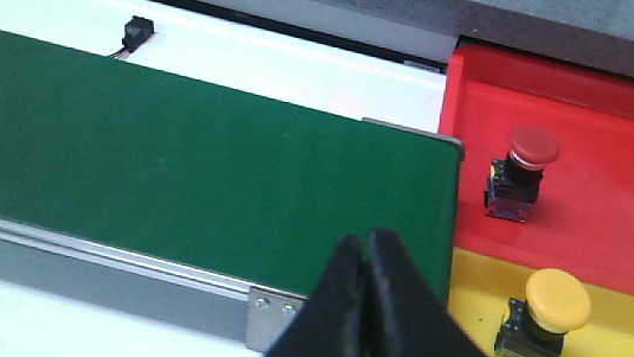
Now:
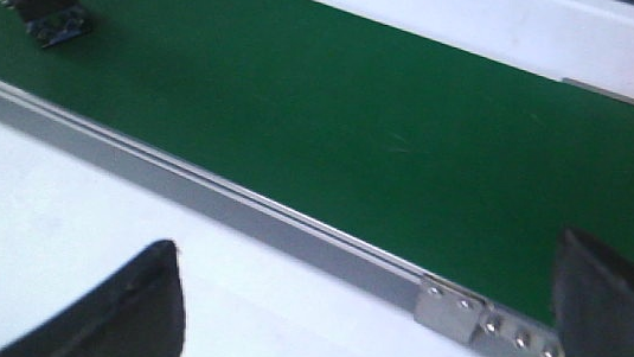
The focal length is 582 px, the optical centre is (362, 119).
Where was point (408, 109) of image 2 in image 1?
[230, 149]
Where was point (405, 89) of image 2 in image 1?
[227, 133]
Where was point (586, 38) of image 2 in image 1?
[384, 95]
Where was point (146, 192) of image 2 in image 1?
out of view
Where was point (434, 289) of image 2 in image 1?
[261, 300]
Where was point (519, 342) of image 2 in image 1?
hidden
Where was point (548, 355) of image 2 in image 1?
hidden
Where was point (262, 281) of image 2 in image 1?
[87, 334]
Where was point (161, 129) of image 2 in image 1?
out of view
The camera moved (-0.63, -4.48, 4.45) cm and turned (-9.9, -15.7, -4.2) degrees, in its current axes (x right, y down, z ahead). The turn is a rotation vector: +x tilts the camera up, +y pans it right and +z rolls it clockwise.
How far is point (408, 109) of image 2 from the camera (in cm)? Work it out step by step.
Match in image 1: (230, 149)
Lens distortion: small
Without the rotation = (230, 149) rotated by (9.9, 15.7, 4.2) degrees = (393, 44)
Parallax in y = 44 - 109 = -65 px
Pixels from centre = 44 - 119 = -75 px
Depth = (focal length × move down - pixels from centre × move ahead) / parallax = (582 × (-4.48) - (-75) × 4.45) / (-65) = (-2607.36 - (-333.75)) / (-65) = -2273.61 / (-65) = 35.0 cm
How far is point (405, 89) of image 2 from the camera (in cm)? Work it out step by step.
Match in image 1: (227, 133)
Lens distortion: small
Without the rotation = (227, 133) rotated by (9.9, 15.7, 4.2) degrees = (392, 28)
Parallax in y = 28 - 89 = -61 px
Pixels from centre = 28 - 119 = -91 px
Depth = (focal length × move down - pixels from centre × move ahead) / parallax = (582 × (-4.48) - (-91) × 4.45) / (-61) = (-2607.36 - (-404.95)) / (-61) = -2202.41 / (-61) = 36.1 cm
